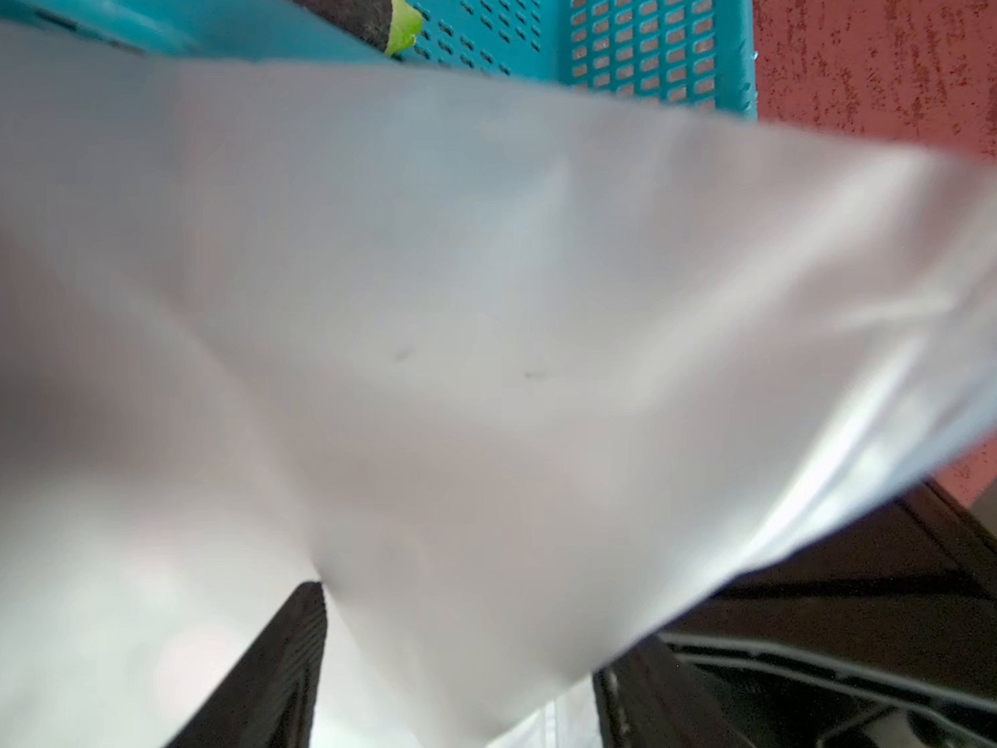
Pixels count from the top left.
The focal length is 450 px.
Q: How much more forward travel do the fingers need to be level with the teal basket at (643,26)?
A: 0.252 m along the approach axis.
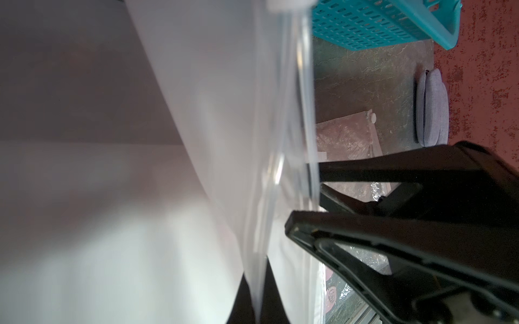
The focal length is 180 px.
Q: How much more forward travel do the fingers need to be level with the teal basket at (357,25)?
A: 0.156 m along the approach axis.
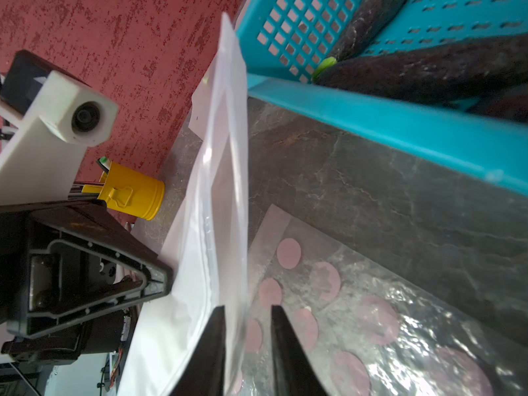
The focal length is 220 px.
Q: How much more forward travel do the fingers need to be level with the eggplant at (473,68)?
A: 0.085 m along the approach axis.
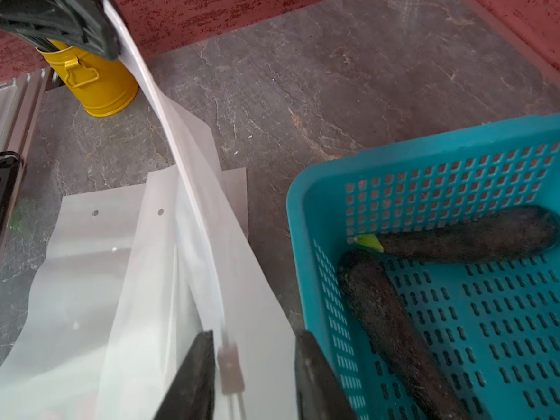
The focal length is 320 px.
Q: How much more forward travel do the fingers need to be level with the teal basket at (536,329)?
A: 0.116 m along the approach axis.
